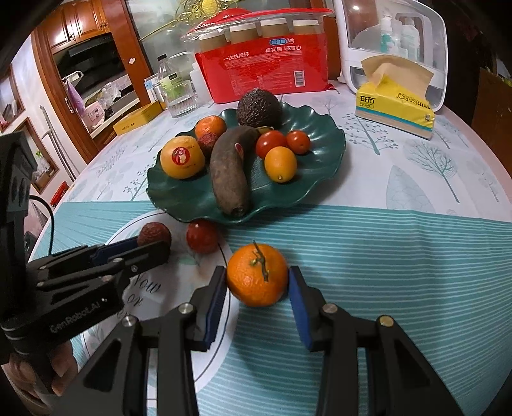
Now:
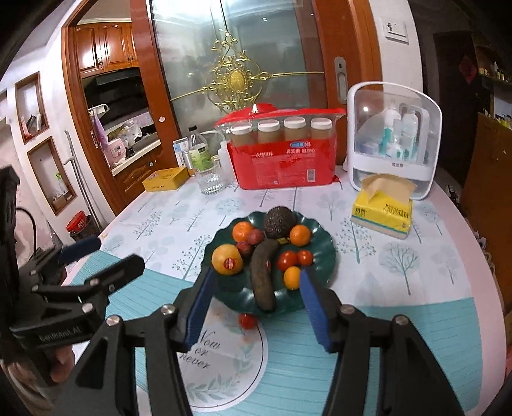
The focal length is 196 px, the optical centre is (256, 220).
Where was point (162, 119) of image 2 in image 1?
[131, 61]
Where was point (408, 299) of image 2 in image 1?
[458, 208]
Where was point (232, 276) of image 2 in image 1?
[188, 179]
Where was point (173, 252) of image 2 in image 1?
[128, 176]
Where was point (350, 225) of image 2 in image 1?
[356, 119]
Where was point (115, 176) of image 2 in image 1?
[94, 139]
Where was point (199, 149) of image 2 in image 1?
[170, 77]
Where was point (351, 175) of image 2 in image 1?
[349, 76]
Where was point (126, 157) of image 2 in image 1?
[105, 118]
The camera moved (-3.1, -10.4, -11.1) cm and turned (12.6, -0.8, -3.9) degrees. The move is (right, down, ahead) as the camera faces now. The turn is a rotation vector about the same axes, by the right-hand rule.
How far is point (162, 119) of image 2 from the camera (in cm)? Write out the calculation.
Same point in image 1: (131, 61)
Lens distortion: too large to triangulate
Depth ≈ 69.2 cm
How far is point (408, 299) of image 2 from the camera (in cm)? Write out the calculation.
Same point in image 1: (458, 208)
Lens distortion: too large to triangulate
Depth ≈ 23.2 cm
